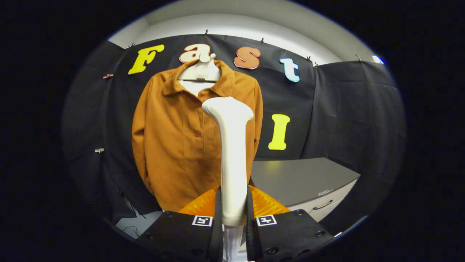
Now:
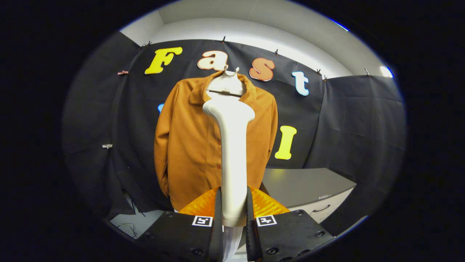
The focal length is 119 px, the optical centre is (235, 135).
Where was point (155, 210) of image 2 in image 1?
[155, 211]
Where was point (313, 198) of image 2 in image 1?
[313, 195]
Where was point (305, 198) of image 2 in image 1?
[305, 195]
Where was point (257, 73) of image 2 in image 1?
[242, 62]
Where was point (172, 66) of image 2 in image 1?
[154, 64]
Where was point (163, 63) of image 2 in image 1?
[146, 62]
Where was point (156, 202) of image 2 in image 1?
[153, 203]
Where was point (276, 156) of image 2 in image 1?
[269, 147]
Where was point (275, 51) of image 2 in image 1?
[261, 40]
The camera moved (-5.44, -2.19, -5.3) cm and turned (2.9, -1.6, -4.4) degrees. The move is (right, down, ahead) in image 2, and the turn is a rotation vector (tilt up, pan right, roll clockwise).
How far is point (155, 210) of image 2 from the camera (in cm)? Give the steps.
Match in image 1: (155, 211)
Lens distortion: too large to triangulate
Depth ~ 73.5 cm
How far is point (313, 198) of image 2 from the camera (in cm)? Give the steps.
Match in image 1: (313, 195)
Lens distortion: too large to triangulate
Depth ~ 28.3 cm
